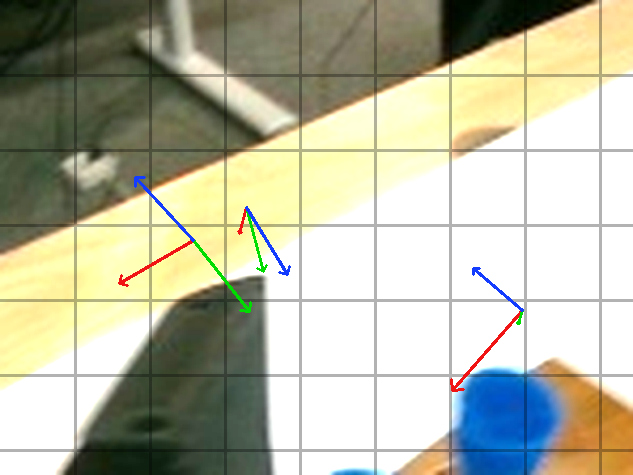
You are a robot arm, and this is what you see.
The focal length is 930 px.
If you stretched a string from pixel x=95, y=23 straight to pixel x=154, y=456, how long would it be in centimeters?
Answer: around 210.4 cm
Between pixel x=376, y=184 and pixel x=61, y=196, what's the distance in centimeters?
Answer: around 118.1 cm
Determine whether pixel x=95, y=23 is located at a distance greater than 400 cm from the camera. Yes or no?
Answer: no
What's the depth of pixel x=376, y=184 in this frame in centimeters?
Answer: around 44.8 cm
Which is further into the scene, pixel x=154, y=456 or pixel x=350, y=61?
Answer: pixel x=350, y=61
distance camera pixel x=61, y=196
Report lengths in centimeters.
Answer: around 154.5 cm
